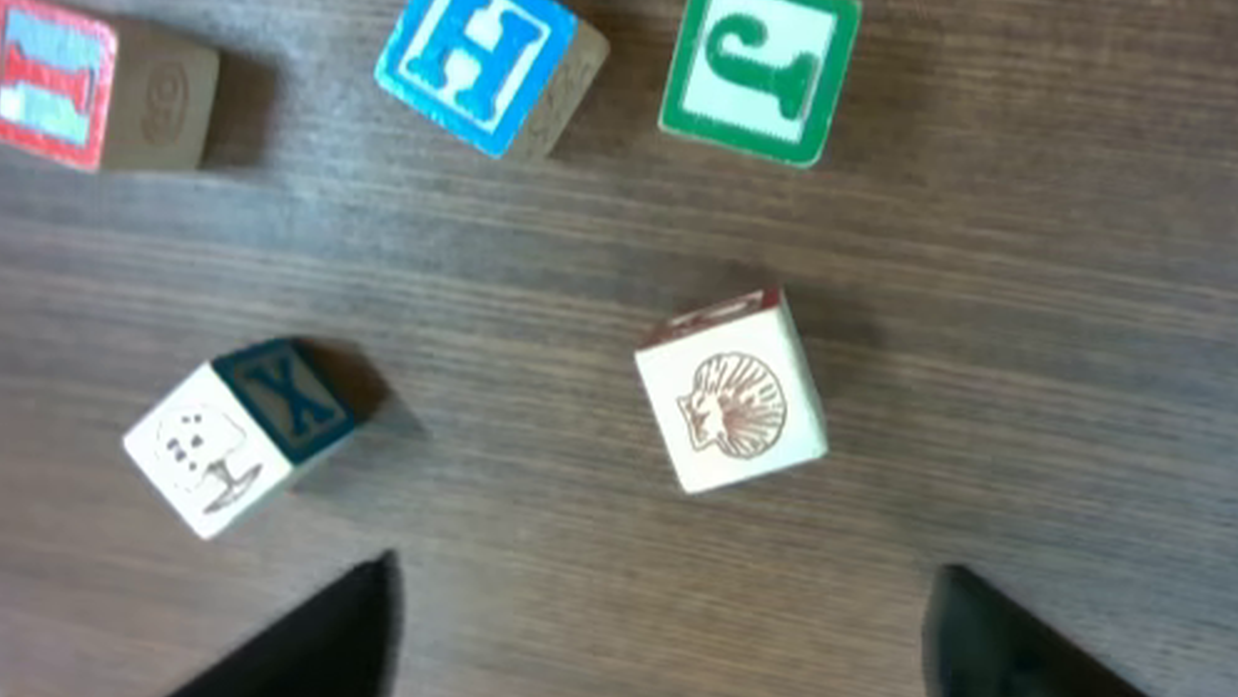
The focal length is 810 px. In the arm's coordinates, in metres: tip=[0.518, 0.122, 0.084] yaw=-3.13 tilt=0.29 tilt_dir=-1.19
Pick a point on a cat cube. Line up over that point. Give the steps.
Cat cube: at (250, 424)
Going straight down, the gripper lands at: (699, 435)
Error right in the picture ~ -0.095 m
Error up in the picture ~ -0.003 m
Picture right, in the arm's axes = (cos(yaw), sin(yaw)) = (cos(-3.13), sin(-3.13)) = (-1.000, -0.012)
Picture up, in the arm's axes = (-sin(yaw), cos(yaw)) = (0.012, -1.000)
Move = error right * picture right + error up * picture up = -0.095 * (-1.000, -0.012) + (-0.003) * (0.012, -1.000) = (0.095, 0.004) m
New position = tip + move = (0.518, 0.122) + (0.095, 0.004) = (0.613, 0.126) m
Length of the move = sqrt(0.095**2 + 0.004**2) = 0.095 m
Lined up already (within 0.02 m)? 0.095 >= 0.02, so no
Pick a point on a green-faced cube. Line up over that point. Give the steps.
Green-faced cube: at (768, 26)
Going straight down, the gripper lands at: (699, 435)
Error right in the picture ~ 0.011 m
Error up in the picture ~ 0.076 m
Picture right, in the arm's axes = (cos(yaw), sin(yaw)) = (cos(-3.13), sin(-3.13)) = (-1.000, -0.012)
Picture up, in the arm's axes = (-sin(yaw), cos(yaw)) = (0.012, -1.000)
Move = error right * picture right + error up * picture up = 0.011 * (-1.000, -0.012) + 0.076 * (0.012, -1.000) = (-0.010, -0.076) m
New position = tip + move = (0.518, 0.122) + (-0.010, -0.076) = (0.508, 0.046) m
Length of the move = sqrt((-0.010)**2 + (-0.076)**2) = 0.077 m
Lined up already (within 0.02 m)? 0.077 >= 0.02, so no
